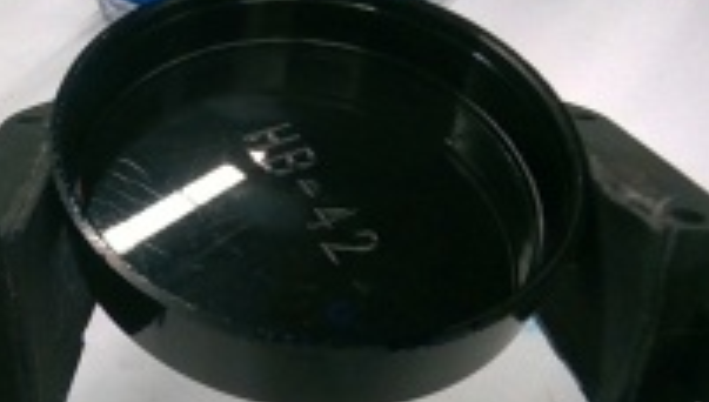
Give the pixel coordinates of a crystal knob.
No crystal knob in view.
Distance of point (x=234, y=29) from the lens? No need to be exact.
Roughly 125 millimetres.
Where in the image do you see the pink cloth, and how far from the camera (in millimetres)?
Not in the image.
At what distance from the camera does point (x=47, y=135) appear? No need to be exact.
Roughly 93 millimetres.
